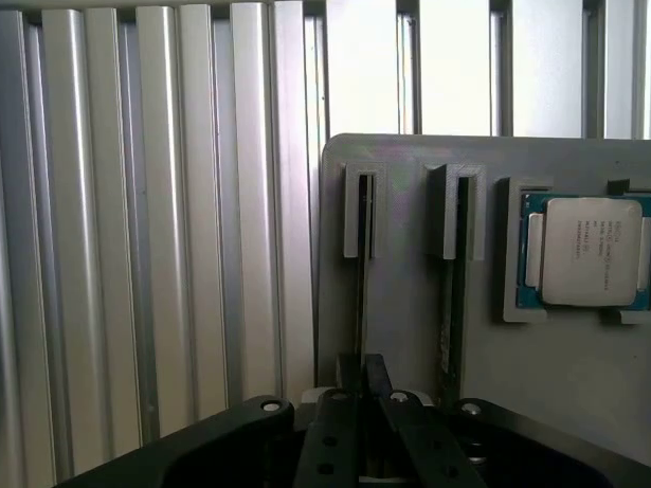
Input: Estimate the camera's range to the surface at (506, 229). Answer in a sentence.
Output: That's 17 centimetres.
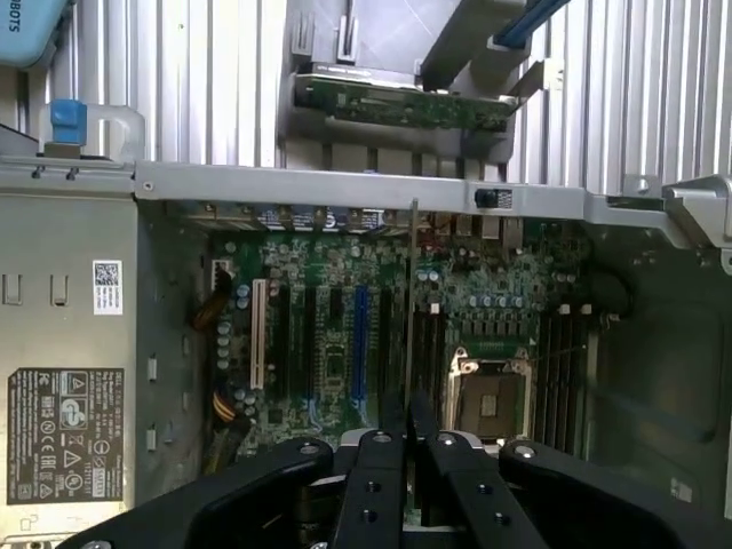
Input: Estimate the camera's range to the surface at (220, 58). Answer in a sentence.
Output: That's 37 centimetres.
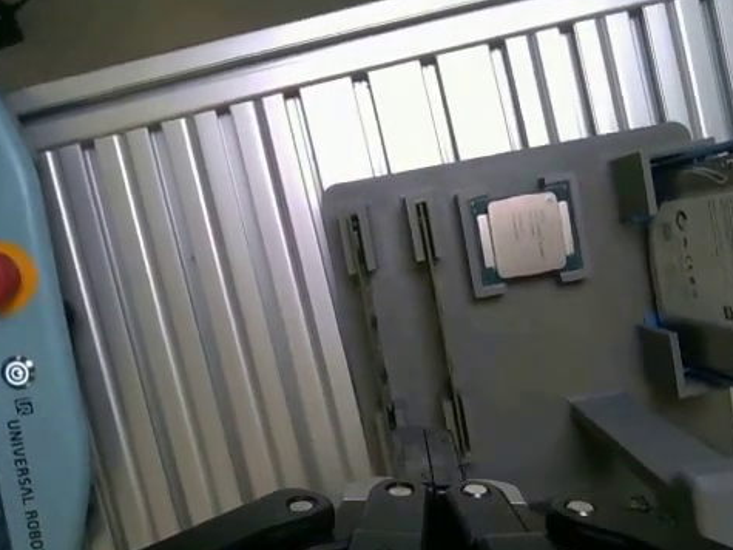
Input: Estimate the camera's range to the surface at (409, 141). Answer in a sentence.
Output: That's 35 centimetres.
